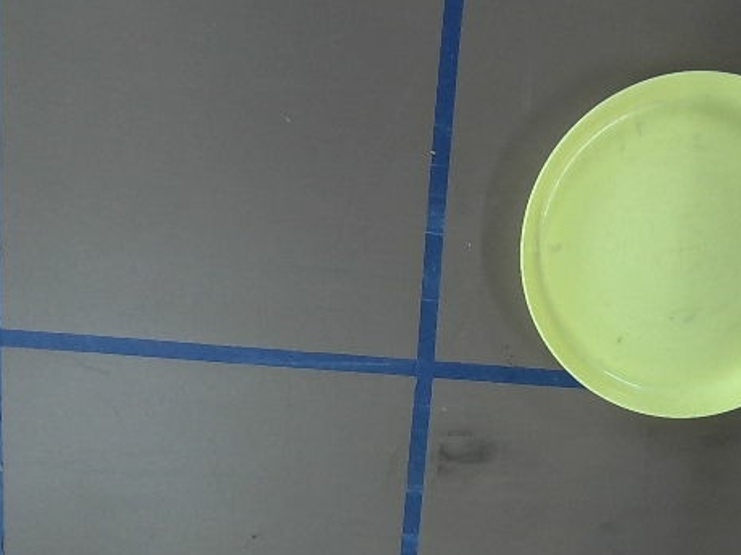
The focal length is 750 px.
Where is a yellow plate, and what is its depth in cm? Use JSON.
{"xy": [690, 235], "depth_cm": 41.4}
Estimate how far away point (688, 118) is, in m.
0.401
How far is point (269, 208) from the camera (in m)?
0.408
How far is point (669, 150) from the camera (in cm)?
40.4
